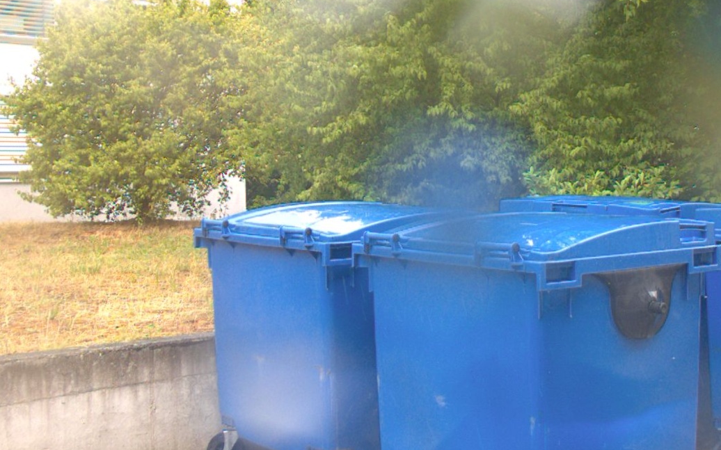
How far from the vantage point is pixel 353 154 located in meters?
11.2

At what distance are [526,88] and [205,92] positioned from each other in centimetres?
578

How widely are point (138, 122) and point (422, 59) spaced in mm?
6239

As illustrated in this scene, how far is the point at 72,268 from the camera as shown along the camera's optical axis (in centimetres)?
1053

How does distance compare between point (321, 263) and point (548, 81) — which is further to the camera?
point (548, 81)

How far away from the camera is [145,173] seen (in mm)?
14790

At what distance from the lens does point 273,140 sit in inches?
487

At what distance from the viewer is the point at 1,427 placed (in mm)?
5216

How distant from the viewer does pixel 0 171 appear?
18213 mm

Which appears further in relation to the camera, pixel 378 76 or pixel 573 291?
pixel 378 76

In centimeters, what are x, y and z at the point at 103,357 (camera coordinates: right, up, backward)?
(-123, -60, -551)

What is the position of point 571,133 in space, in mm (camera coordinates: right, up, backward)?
(1768, 728, -9314)

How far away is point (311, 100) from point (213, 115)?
162 inches

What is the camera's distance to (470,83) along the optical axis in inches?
378

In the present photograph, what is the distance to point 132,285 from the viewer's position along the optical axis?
29.8 feet

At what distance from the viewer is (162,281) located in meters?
9.07

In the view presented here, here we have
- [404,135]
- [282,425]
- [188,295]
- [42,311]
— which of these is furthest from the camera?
[404,135]

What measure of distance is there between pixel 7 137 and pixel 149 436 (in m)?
13.6

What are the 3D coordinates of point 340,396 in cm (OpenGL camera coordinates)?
(-9, -72, -501)

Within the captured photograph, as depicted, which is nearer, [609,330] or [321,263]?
[609,330]

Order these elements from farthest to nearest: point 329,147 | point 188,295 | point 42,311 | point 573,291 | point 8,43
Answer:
point 8,43
point 329,147
point 188,295
point 42,311
point 573,291

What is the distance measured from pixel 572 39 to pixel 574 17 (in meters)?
0.29

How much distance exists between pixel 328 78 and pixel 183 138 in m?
4.59
